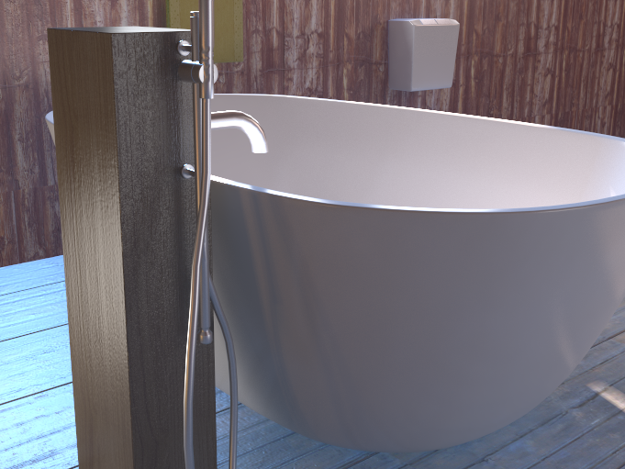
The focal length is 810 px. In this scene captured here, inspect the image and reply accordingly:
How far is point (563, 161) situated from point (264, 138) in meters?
0.99

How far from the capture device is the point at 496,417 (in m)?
1.80

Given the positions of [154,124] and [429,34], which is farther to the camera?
[429,34]

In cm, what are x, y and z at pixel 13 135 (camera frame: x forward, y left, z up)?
(306, 113, 38)

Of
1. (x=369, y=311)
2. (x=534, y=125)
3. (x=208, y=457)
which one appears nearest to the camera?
(x=369, y=311)

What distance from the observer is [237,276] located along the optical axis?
1722mm

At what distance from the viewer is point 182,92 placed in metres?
1.45

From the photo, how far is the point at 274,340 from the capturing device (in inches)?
68.1

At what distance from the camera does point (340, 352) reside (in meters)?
1.64

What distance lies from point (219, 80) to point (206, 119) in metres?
2.27

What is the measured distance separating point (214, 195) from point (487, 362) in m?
0.64

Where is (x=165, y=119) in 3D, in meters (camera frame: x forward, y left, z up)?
(1.44, 0.26, 0.20)

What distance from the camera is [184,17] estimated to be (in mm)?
3306

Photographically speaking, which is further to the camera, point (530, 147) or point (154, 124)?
point (530, 147)

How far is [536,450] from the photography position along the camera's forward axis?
191cm

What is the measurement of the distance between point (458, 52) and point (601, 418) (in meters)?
2.94

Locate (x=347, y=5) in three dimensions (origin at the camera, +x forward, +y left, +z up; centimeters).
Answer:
(399, -17, 113)

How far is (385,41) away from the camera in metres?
4.20

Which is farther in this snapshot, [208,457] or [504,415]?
[504,415]

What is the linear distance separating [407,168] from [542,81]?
2.81 m

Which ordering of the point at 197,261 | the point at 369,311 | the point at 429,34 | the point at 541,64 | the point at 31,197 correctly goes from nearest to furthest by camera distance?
the point at 197,261, the point at 369,311, the point at 31,197, the point at 429,34, the point at 541,64

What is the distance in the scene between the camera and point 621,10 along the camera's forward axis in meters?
5.59

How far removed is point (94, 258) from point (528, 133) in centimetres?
140
